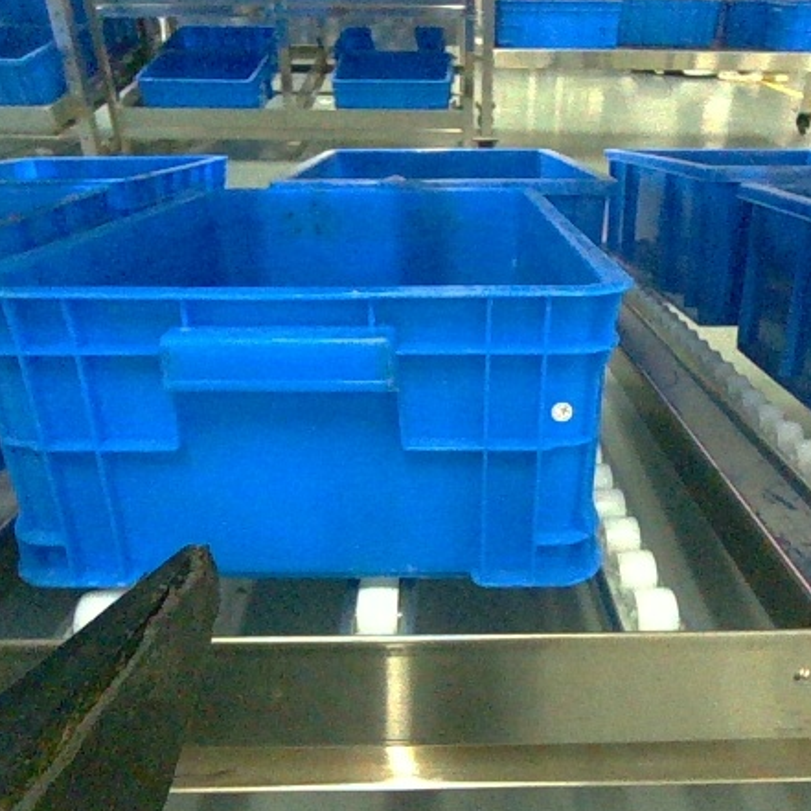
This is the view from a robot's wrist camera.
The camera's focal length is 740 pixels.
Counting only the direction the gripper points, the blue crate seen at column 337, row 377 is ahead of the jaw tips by 0.211 meters.
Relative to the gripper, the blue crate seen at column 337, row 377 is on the left.
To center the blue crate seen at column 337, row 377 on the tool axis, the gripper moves 0.059 meters to the left and 0.082 meters down.
